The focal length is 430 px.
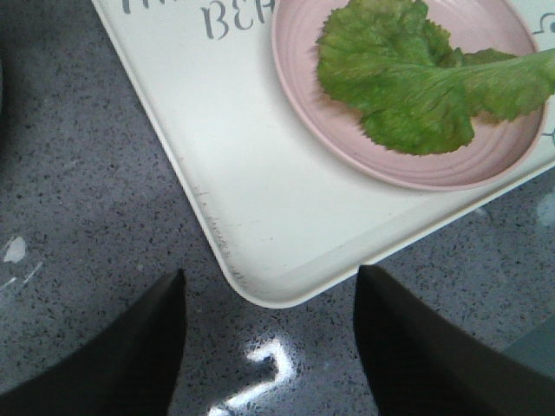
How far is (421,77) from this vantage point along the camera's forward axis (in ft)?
0.919

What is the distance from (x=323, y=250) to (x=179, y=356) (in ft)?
0.512

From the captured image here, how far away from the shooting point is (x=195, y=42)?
11.32 inches

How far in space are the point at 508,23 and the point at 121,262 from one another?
0.314 meters

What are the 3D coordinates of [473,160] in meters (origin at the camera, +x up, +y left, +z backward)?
(0.019, -0.137, -0.287)

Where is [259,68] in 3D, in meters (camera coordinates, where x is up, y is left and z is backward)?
(0.082, 0.006, -0.288)

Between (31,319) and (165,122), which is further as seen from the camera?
(165,122)

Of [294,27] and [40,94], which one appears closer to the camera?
[40,94]

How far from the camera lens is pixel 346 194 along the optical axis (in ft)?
0.892

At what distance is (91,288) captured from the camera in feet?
0.748

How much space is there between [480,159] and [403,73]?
0.078 m

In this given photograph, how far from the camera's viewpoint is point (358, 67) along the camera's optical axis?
27.9 centimetres

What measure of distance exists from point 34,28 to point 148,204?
0.454ft

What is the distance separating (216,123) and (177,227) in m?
0.071

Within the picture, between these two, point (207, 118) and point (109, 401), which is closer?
point (109, 401)

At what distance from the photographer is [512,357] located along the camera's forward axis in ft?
0.840

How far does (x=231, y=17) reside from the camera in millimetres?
299

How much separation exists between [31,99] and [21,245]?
8.9 cm

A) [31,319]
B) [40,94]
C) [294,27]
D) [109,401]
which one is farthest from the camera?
[294,27]

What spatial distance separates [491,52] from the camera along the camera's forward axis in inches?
12.12

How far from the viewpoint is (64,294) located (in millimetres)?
225

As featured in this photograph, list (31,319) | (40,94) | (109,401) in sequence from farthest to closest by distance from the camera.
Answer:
(40,94) > (31,319) > (109,401)

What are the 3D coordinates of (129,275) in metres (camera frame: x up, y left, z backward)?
(-0.047, 0.075, -0.233)
